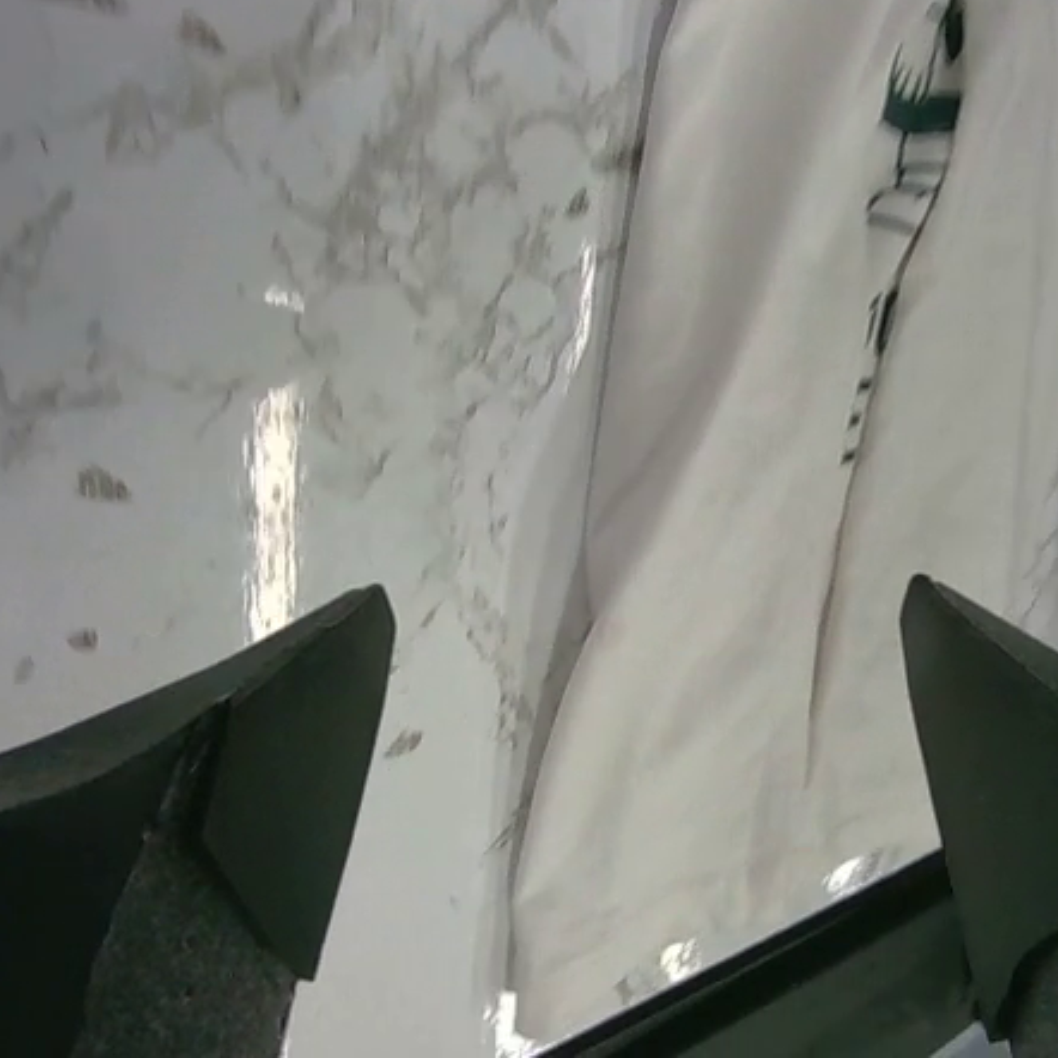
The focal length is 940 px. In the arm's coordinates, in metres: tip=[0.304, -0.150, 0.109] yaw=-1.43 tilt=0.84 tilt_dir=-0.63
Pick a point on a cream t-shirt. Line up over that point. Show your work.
Cream t-shirt: at (831, 388)
Where the gripper would land: (385, 463)
Error right in the picture ≈ 0.159 m
Error up in the picture ≈ -0.003 m
Picture right, in the arm's axes = (cos(yaw), sin(yaw)) = (cos(-1.43), sin(-1.43)) = (0.140, -0.990)
Picture up, in the arm's axes = (-sin(yaw), cos(yaw)) = (0.990, 0.140)
Move = error right × picture right + error up × picture up = 0.159 × (0.140, -0.990) + (-0.003) × (0.990, 0.140) = (0.019, -0.158) m
Target = tip + move = (0.304, -0.150) + (0.019, -0.158) = (0.323, -0.308) m
Length of the move = √(0.019² + (-0.158)²) = 0.159 m
Lined up before the move (within 0.02 m)? 0.159 ≥ 0.02, so no
